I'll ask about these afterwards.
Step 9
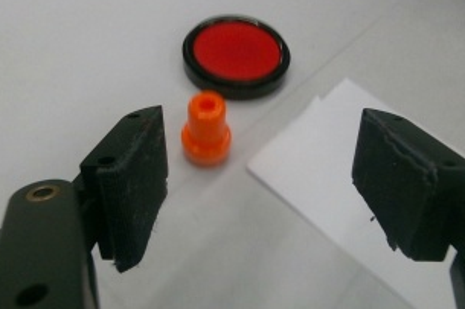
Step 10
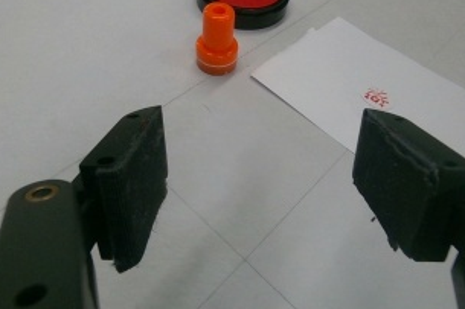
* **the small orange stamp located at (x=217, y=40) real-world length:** 4.0 cm.
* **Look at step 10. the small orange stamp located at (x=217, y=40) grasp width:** 2.3 cm.
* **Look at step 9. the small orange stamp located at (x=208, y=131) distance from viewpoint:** 15.6 cm.
